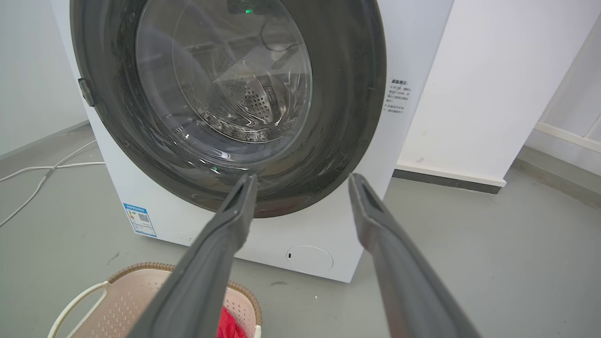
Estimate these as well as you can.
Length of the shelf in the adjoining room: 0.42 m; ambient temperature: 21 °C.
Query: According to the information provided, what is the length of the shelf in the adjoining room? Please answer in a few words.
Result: 0.42 m
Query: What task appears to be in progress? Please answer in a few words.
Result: Loading or unloading laundry.
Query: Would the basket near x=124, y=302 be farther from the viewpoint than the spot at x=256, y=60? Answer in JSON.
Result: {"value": true}
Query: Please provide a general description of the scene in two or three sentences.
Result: A white front-loading machine with a round, dark-rimmed door stands on a smooth grey floor. A pale pinkish perforated basket with a light handle and something red inside sits in front of it at the lower left. Two dark gripper fingers extend into the view from the bottom edge, and a white cable lies on the floor at the left.
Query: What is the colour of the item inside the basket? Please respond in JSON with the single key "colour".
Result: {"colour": "red"}
